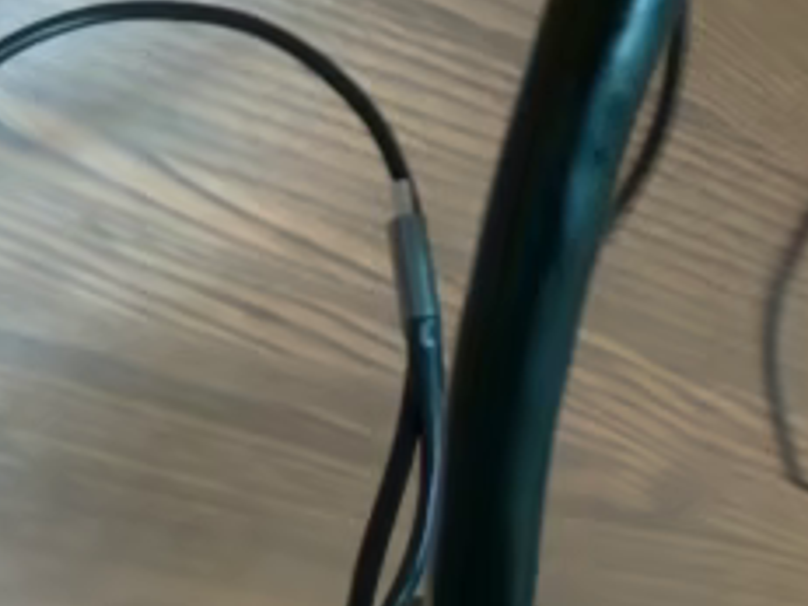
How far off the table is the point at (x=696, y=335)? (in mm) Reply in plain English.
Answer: Its height is 0mm.
